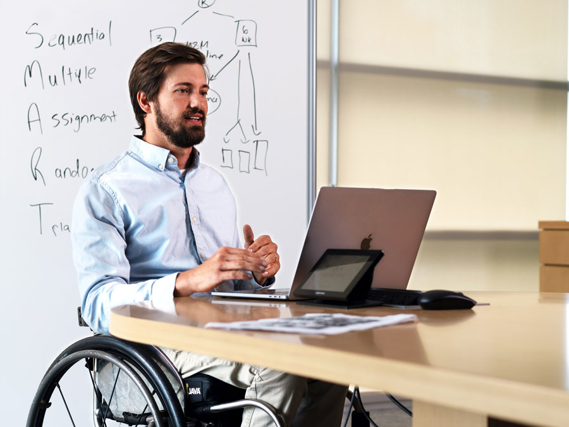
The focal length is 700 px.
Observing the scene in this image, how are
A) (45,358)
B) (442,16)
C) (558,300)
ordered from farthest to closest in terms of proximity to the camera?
(442,16), (45,358), (558,300)

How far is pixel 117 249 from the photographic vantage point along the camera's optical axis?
1565mm

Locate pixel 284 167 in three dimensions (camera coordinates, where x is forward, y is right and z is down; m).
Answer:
(2.88, 0.00, -0.19)

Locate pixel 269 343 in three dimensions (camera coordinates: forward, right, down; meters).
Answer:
(0.74, -0.02, 0.14)

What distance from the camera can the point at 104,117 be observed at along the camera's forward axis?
8.52 feet

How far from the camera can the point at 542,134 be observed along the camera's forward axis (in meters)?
3.88

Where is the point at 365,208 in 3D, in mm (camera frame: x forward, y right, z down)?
(1255, 146, -9)

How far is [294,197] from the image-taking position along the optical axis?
289 cm

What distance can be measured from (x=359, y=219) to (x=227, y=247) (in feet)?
0.81

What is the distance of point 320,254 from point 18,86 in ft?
5.46

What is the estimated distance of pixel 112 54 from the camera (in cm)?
262

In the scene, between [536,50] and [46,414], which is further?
[536,50]

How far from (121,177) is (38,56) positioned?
1019 mm

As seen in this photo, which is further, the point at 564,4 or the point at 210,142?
the point at 564,4

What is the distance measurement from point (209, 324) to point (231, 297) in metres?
0.44

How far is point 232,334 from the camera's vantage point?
2.57ft

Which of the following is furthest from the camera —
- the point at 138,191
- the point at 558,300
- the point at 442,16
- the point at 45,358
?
the point at 442,16

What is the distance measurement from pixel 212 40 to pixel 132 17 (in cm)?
32

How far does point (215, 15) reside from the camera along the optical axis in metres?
2.77

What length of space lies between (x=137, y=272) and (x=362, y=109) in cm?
201

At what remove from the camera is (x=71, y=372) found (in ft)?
8.34

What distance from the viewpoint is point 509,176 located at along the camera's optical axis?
379cm

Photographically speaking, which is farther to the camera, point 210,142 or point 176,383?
point 210,142
